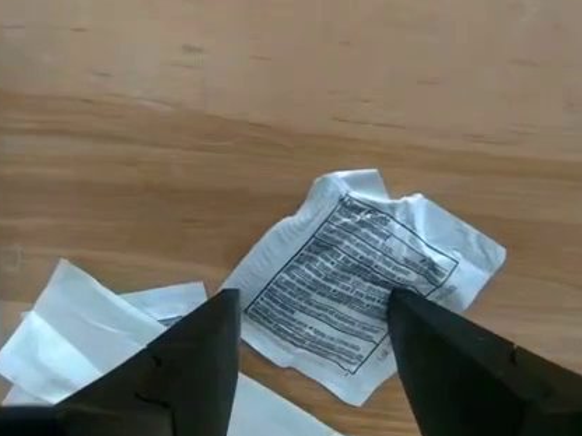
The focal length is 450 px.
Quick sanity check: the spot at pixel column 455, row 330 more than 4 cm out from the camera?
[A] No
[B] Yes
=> [B] Yes
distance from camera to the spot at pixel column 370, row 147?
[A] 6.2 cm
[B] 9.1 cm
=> [B] 9.1 cm
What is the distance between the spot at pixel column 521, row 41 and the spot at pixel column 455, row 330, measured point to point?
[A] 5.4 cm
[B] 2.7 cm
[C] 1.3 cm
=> [A] 5.4 cm
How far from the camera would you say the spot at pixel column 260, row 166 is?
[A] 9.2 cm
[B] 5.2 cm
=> [A] 9.2 cm
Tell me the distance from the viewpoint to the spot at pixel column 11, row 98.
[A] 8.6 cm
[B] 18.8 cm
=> [A] 8.6 cm
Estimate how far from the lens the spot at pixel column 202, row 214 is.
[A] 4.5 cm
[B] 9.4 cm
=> [B] 9.4 cm
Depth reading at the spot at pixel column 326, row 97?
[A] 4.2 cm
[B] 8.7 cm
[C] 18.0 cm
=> [B] 8.7 cm
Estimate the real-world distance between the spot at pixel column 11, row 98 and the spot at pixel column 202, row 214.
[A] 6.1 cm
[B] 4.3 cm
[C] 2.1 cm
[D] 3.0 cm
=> [B] 4.3 cm
